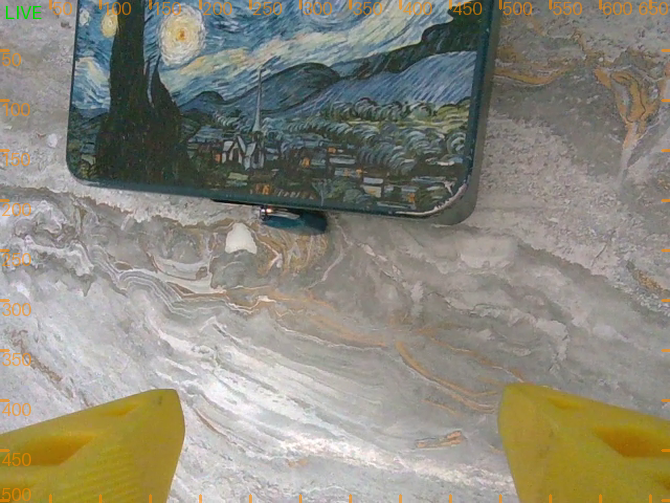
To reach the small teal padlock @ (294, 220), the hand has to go left.
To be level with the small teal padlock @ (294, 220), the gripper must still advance 0.108 m.
